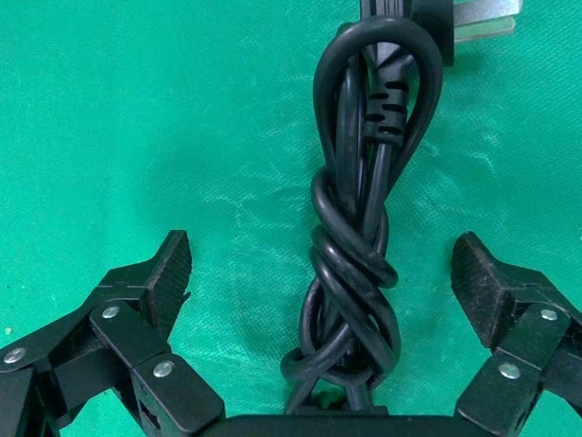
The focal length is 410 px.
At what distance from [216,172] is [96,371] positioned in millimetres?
85

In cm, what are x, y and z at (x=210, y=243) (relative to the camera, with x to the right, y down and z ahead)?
(-3.3, 1.0, 16.8)

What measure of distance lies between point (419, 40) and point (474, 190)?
6.4 cm

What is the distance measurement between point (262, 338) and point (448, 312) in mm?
75

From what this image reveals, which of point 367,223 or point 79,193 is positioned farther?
point 79,193

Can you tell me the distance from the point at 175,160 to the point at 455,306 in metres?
0.124

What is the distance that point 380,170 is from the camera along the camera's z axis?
0.402ft

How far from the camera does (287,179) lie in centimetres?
15.8

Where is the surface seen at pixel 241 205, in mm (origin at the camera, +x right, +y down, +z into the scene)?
(-20, -5, 163)

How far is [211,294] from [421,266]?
0.086 meters

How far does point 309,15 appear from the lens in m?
0.148

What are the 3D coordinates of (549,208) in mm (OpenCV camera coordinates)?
(92, -4, 144)

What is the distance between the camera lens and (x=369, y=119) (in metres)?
0.122

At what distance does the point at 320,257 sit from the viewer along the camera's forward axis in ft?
0.441

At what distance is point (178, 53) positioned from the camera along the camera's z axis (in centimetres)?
15.8

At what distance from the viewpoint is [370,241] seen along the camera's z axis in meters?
0.131

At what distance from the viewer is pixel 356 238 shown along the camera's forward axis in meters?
0.125

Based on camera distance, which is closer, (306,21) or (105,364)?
(105,364)

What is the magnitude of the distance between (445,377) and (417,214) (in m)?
0.067

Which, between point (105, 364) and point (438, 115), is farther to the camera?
point (438, 115)

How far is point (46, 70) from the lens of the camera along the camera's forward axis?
0.551ft
